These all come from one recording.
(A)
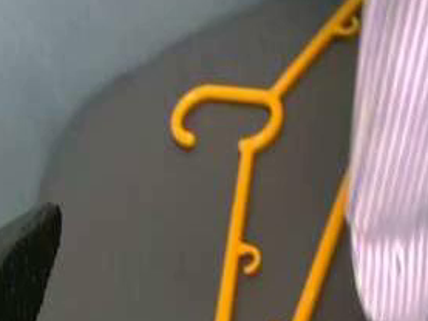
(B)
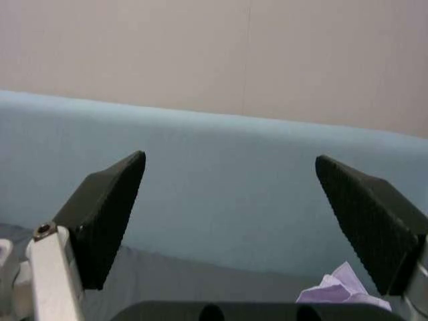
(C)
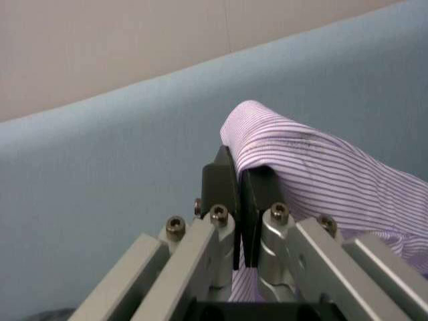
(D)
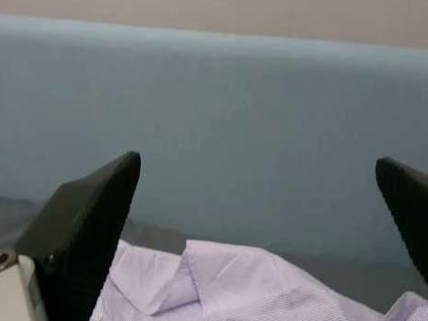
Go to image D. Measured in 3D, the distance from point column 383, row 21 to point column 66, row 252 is 536 millimetres.
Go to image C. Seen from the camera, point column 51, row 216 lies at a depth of 511 millimetres.
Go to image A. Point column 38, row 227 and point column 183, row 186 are 353 millimetres apart.
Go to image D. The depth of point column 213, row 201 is 471 millimetres.
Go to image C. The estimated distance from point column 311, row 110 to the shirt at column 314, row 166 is 350 millimetres.
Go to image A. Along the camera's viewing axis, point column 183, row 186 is 467 millimetres out.
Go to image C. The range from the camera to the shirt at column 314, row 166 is 130 millimetres.
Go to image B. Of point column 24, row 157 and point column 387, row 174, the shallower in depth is point column 387, row 174.
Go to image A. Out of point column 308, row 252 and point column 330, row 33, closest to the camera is point column 308, row 252.
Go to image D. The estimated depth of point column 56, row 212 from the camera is 90 millimetres.
